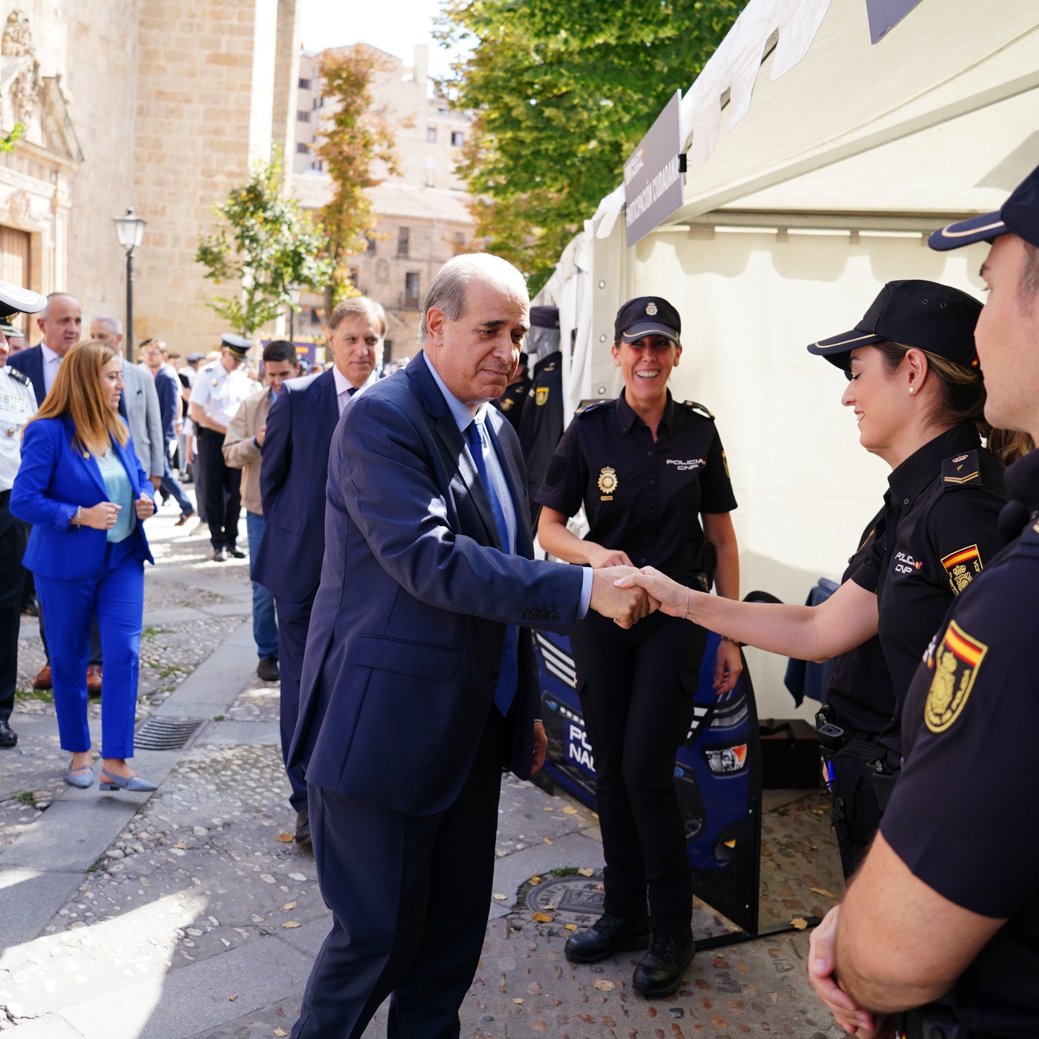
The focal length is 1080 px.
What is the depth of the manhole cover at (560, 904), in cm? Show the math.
Edge pixels: (525, 898), (603, 901)
Actual size ≈ 30.9 cm
Apparent size = √((603 − 525)² + (901 − 898)²) = 78 px
Distance = focal length × actual size ÷ apparent size = 1080 × 30.9 ÷ 78 = 427.8 cm
